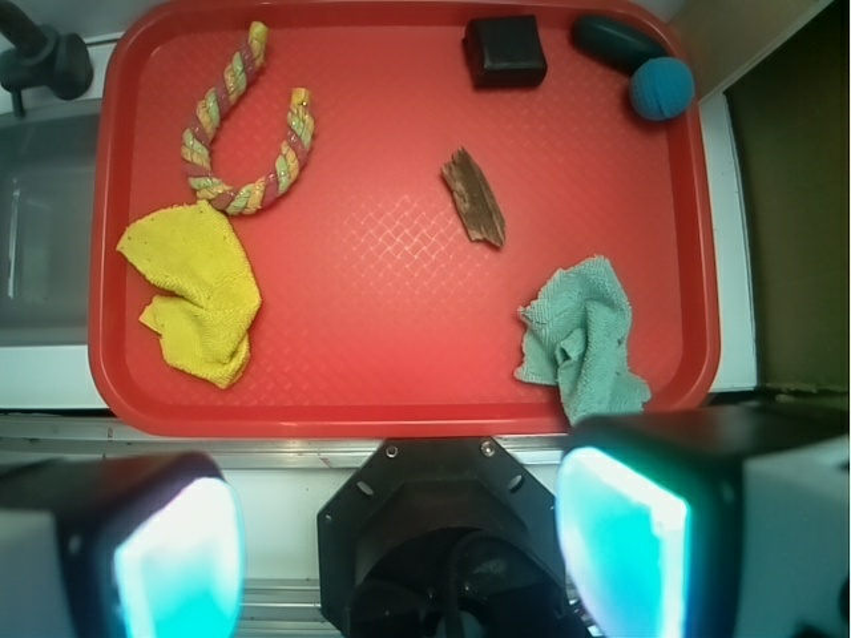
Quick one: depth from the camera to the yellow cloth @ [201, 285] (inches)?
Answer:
It's roughly 10.6 inches from the lens.
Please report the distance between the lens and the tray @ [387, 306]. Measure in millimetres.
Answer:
Its depth is about 284 millimetres.
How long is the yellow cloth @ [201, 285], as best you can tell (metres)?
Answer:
Around 0.121 metres, longest side.
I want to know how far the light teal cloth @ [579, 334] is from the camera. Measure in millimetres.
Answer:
Its depth is about 277 millimetres.
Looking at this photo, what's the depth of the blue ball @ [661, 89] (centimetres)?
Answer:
That's 27.3 centimetres.
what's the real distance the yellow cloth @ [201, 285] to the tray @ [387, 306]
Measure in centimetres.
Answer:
The distance is about 11.7 centimetres.
